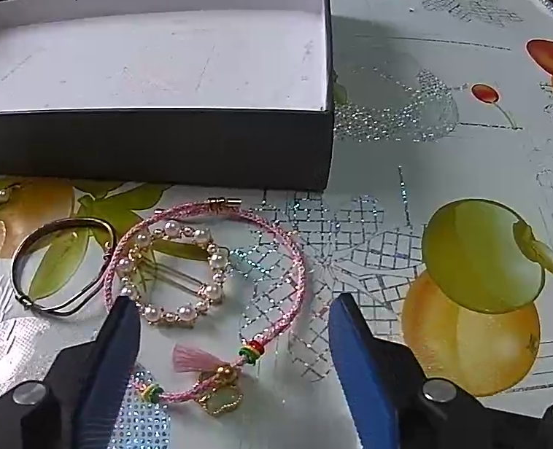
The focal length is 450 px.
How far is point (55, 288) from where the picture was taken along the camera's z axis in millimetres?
158

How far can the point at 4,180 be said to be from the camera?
0.193 meters

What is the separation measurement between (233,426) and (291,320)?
0.132 feet

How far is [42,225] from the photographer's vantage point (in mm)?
176

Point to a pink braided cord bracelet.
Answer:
[287,302]

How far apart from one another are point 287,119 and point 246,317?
70 mm

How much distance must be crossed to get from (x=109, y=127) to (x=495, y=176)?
0.172 metres

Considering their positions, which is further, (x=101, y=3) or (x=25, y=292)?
(x=101, y=3)

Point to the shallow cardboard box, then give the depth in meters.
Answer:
(89, 150), 0.176 meters

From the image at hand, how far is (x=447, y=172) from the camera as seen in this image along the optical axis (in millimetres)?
194

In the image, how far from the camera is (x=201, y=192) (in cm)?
18.7

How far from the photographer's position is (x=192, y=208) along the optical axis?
6.95 inches

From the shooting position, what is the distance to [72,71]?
0.801 ft

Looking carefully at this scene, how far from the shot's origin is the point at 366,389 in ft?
0.290

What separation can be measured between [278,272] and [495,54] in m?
0.216

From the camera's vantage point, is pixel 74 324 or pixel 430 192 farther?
pixel 430 192

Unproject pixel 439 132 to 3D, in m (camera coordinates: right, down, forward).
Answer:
(0.082, -0.045, 0.210)

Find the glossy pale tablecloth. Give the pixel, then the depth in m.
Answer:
(454, 69), 0.244 m

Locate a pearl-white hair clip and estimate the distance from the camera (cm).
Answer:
[178,272], 16.2 cm

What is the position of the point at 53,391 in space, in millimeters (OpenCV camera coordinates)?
(-41, 32, 73)

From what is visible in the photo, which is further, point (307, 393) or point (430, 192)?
point (430, 192)
